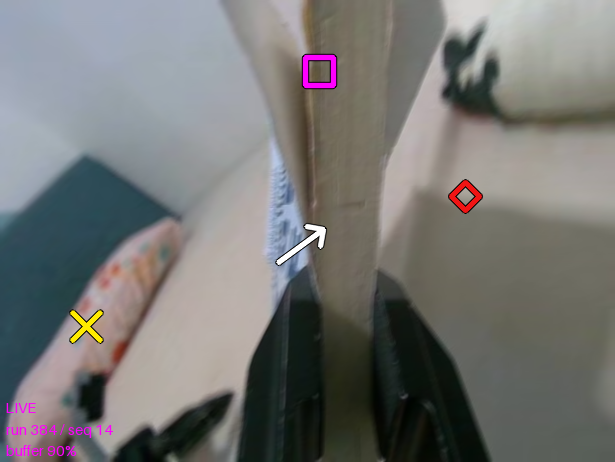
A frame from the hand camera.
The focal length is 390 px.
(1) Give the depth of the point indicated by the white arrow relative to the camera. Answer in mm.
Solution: around 72 millimetres
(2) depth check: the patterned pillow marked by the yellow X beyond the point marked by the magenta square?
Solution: yep
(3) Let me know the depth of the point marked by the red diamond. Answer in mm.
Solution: around 286 millimetres
